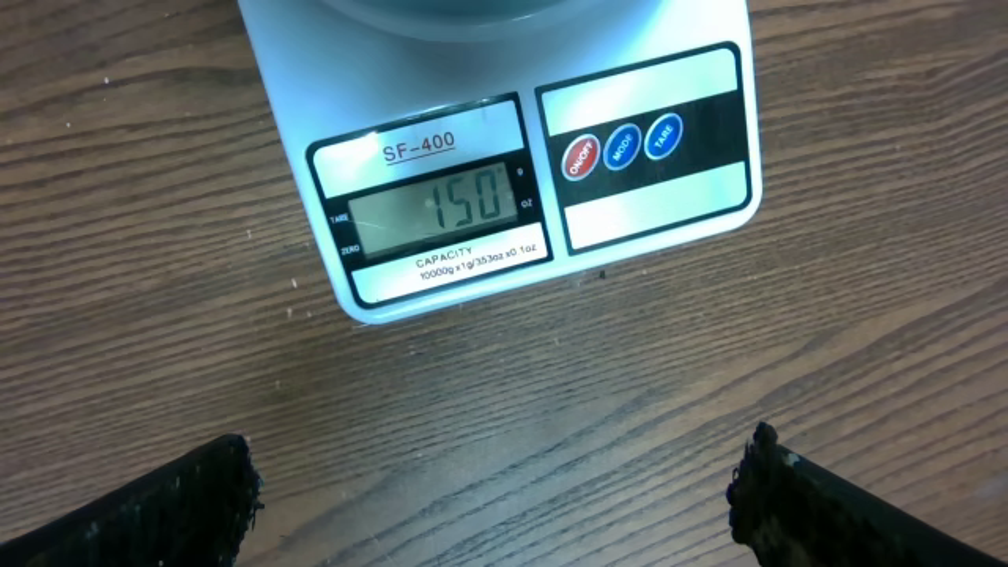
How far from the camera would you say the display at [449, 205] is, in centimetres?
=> approximately 16.6 cm
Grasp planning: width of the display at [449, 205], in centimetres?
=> approximately 1.9 cm
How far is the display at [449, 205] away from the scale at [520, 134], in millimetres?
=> approximately 32 mm
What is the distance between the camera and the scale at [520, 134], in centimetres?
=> approximately 16.2 cm
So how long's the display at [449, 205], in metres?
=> approximately 0.051 m
